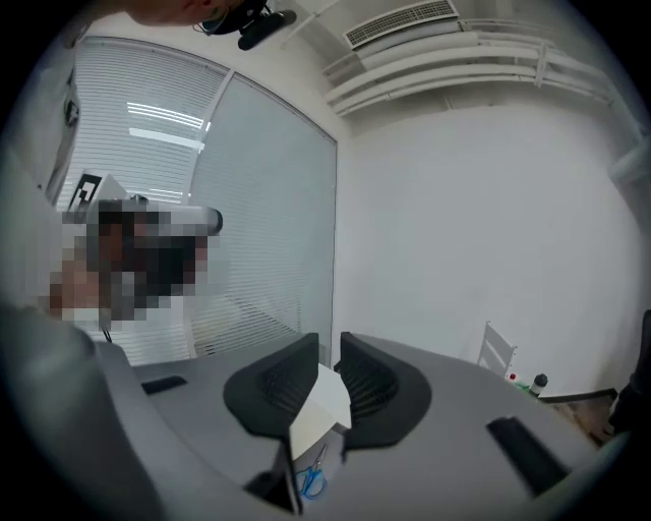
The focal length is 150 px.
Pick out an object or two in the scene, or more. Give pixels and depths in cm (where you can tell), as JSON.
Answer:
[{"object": "white container", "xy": [322, 402], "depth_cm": 38.8}, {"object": "scissors", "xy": [310, 479]}]

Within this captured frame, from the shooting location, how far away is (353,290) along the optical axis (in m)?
1.44

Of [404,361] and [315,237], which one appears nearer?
[404,361]

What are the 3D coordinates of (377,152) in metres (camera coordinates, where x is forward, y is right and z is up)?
(1.317, 0.503, 1.062)

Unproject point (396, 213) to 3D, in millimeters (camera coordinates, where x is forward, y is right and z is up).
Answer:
(1224, 587, 389)

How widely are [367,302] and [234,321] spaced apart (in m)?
1.07

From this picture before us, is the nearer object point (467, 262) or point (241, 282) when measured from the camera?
point (241, 282)

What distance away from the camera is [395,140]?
3.940ft

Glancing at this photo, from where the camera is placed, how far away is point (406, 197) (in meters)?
1.17

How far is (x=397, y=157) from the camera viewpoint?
120.2 centimetres

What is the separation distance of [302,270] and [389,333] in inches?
36.15

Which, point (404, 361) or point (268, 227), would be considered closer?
point (404, 361)

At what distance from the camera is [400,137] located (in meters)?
1.17

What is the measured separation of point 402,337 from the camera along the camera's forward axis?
113.7cm

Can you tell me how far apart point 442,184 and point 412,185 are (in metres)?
0.25

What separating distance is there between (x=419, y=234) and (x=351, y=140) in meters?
1.26

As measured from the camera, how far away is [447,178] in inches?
37.36

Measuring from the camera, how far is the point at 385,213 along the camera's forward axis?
1.28m
